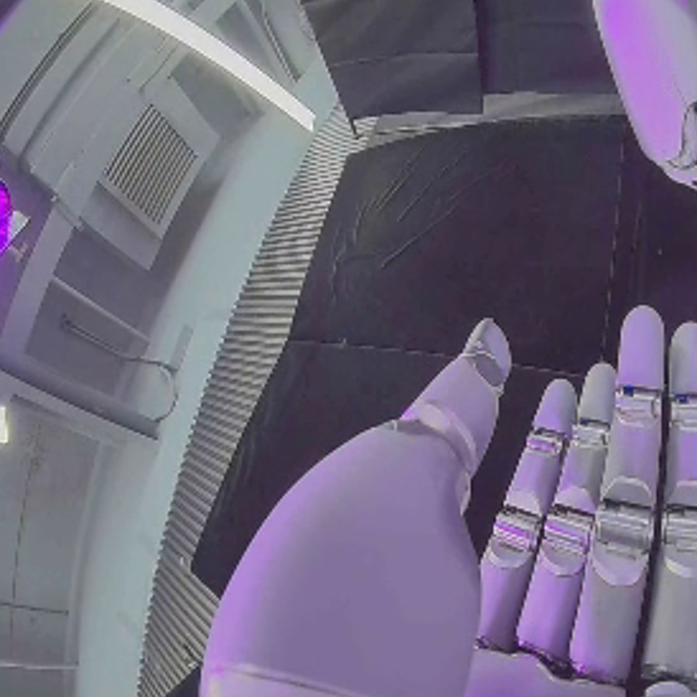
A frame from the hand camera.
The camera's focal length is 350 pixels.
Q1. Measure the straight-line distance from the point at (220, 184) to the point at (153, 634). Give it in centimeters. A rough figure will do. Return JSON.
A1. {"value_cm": 190}

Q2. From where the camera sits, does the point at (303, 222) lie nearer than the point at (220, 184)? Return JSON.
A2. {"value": true}

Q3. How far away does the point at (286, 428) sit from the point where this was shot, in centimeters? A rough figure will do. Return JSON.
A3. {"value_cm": 110}

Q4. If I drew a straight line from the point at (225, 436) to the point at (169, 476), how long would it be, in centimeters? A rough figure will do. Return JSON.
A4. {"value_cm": 42}

